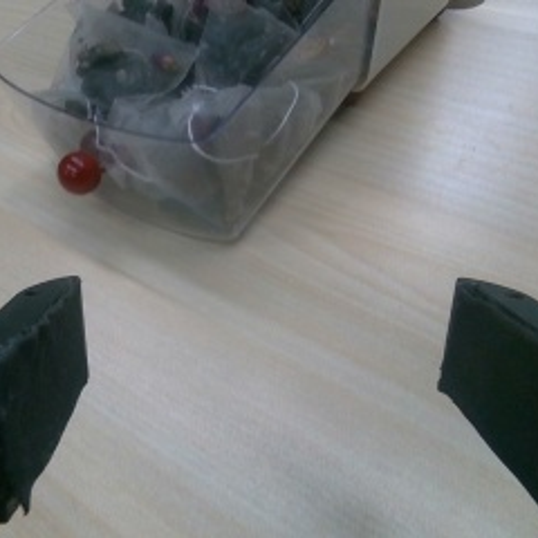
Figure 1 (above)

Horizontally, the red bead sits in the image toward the left.
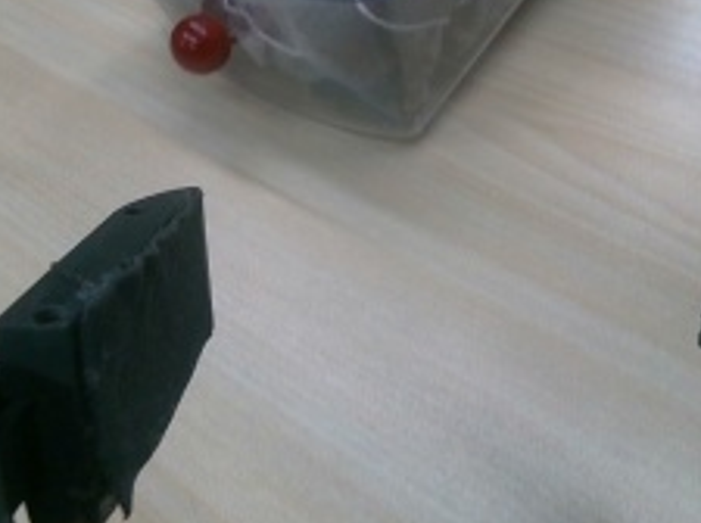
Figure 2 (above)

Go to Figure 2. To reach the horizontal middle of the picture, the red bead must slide right.
